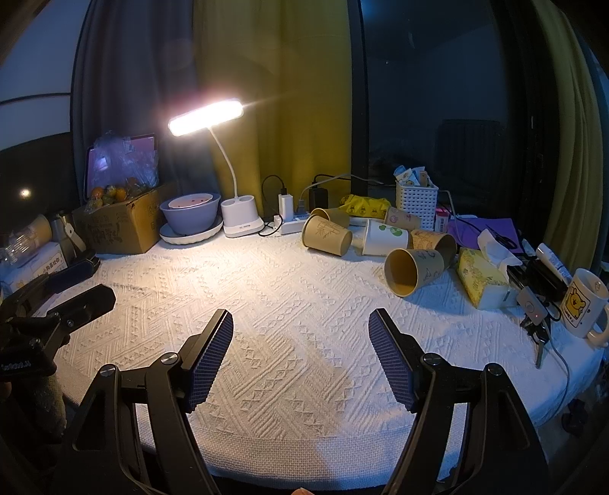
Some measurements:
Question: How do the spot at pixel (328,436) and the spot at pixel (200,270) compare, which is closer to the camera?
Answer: the spot at pixel (328,436)

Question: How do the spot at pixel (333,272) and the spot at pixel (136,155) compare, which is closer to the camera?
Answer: the spot at pixel (333,272)

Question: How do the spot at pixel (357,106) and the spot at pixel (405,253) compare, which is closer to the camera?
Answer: the spot at pixel (405,253)

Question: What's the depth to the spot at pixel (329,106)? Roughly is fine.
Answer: 48 cm

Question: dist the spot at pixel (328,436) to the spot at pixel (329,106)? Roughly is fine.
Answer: 60 cm

